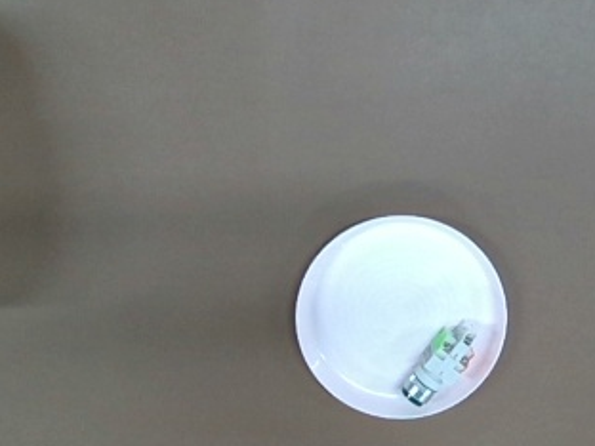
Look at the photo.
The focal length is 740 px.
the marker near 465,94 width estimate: No marker in view
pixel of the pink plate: 374,286
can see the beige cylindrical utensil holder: N
